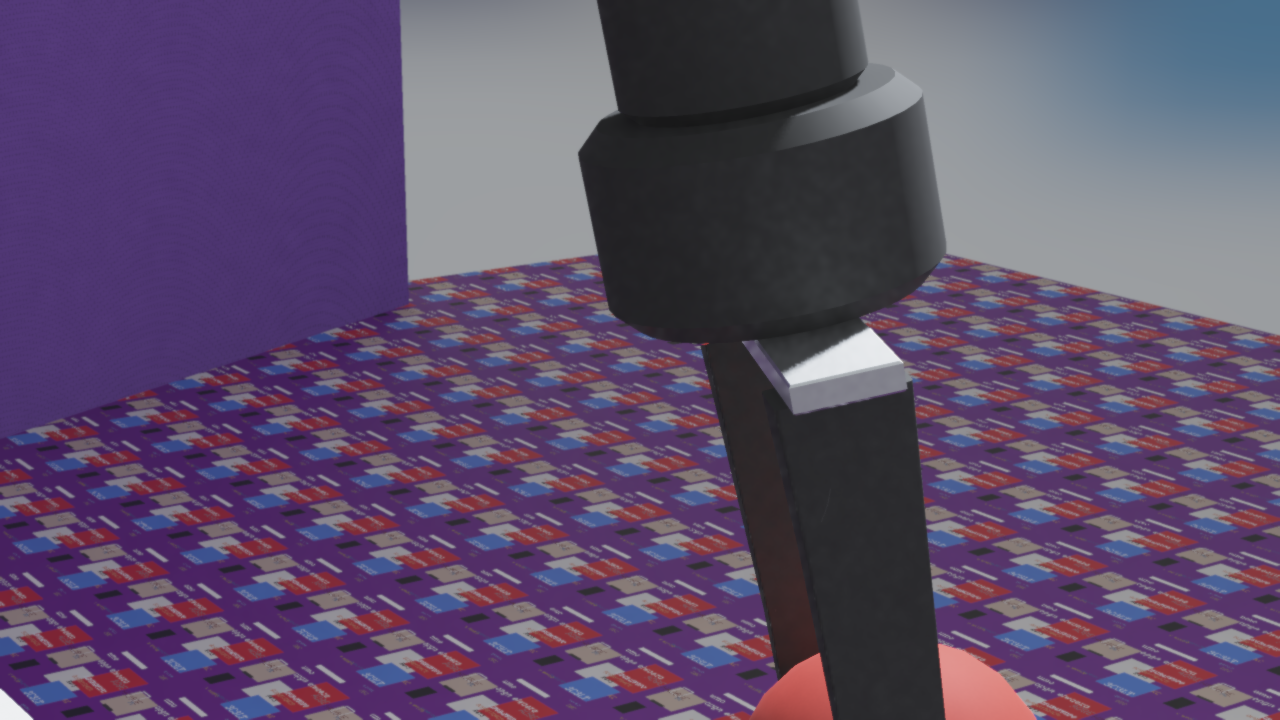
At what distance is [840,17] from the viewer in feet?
1.475

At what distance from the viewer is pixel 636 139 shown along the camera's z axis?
1.476 feet

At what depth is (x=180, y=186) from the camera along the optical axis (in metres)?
5.042

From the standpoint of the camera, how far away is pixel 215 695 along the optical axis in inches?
132.00

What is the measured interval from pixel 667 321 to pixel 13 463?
4.232 metres

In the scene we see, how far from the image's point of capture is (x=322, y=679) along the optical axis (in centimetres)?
341.1

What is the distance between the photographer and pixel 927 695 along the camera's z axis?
45.3 cm

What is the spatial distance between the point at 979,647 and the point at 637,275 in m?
3.145

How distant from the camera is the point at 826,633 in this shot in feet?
1.457

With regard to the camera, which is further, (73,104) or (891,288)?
(73,104)

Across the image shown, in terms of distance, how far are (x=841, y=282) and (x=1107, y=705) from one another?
2.971 metres

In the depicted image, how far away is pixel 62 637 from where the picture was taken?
3583mm

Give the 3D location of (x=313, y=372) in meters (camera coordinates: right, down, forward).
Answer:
(-0.737, 0.028, 5.176)

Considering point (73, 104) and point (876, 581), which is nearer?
point (876, 581)

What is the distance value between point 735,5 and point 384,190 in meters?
5.308

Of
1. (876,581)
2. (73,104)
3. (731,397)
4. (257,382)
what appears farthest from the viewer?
(257,382)

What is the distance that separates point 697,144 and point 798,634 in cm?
15.0

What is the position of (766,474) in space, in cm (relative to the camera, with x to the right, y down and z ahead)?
(3.0, 2.7, 53.6)

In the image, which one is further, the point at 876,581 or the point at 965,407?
the point at 965,407

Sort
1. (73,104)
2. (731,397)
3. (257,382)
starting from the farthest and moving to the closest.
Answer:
1. (257,382)
2. (73,104)
3. (731,397)

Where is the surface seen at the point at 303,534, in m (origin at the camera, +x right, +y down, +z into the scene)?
(-0.597, 0.310, 4.066)

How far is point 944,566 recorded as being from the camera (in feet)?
12.748

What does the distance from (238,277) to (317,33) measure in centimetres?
61.7
